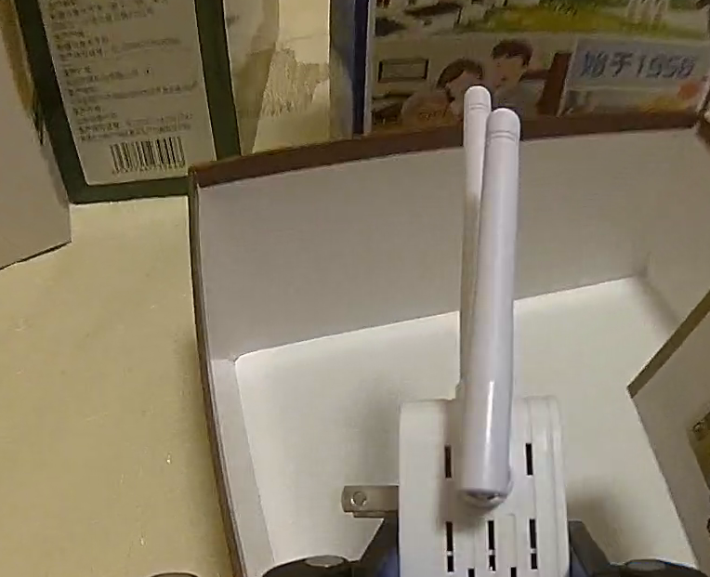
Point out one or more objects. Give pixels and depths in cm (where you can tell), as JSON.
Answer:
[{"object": "open white-lined cardboard box", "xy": [211, 295]}, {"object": "white four-antenna plastic router", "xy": [485, 518], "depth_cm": 12.3}]

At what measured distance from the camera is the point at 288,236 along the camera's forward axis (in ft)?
0.99

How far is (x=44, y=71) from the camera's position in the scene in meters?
0.38

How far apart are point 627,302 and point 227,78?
0.870ft

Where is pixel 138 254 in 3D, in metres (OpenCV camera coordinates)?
(-0.132, -0.023, 0.409)

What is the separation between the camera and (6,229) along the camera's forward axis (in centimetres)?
39.2

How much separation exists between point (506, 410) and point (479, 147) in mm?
69

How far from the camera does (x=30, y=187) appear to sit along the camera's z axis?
1.258ft

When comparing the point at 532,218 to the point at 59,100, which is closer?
the point at 532,218

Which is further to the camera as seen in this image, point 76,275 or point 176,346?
point 76,275

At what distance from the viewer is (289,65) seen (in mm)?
567

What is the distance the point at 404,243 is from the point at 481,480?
0.22 metres

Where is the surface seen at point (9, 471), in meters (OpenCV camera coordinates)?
(-0.176, 0.084, 0.307)

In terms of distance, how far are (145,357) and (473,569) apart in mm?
270

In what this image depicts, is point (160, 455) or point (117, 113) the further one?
point (117, 113)

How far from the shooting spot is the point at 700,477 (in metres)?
0.17

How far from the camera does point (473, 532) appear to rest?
4.81 inches

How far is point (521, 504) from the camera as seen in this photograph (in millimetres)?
123
